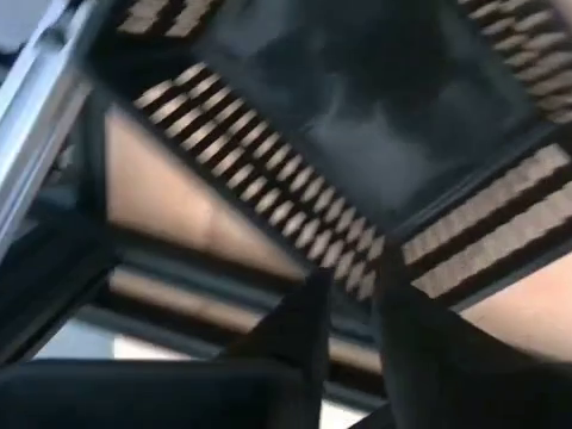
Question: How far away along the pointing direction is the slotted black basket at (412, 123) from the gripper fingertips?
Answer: 8 cm.

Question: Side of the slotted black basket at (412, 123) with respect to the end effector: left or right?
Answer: Right.

